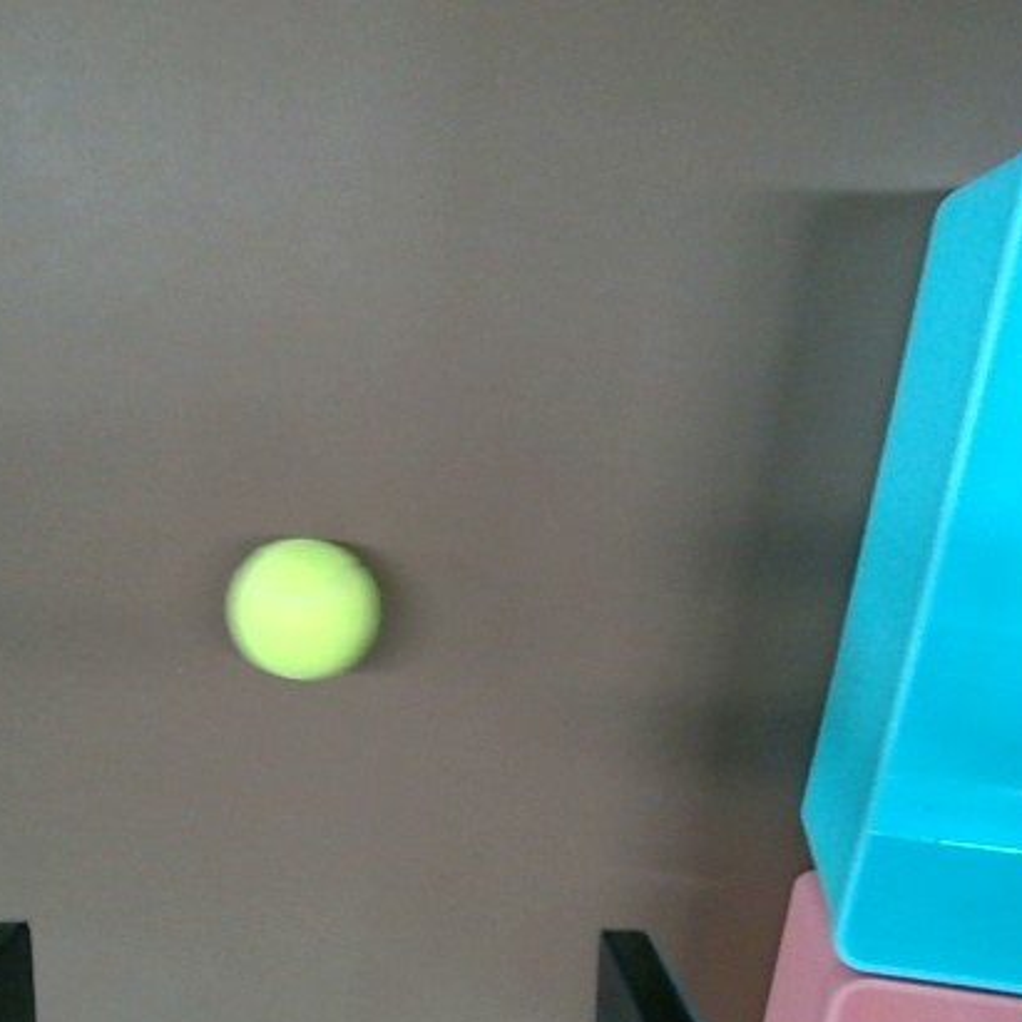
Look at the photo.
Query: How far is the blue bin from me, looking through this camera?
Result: Around 0.47 m.
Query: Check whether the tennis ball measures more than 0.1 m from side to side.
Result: No.
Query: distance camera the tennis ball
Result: Around 0.44 m.
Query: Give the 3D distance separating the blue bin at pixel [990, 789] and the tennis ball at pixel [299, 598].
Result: Around 0.35 m.
